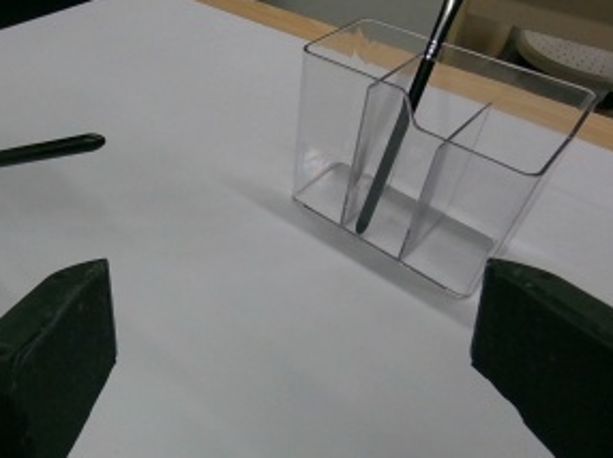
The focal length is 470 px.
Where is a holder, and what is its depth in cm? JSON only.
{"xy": [498, 118], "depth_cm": 24.5}
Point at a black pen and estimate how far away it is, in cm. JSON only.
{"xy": [391, 150], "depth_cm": 23.1}
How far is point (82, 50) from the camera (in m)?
0.47
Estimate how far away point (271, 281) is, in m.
0.26
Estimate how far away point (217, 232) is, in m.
0.29
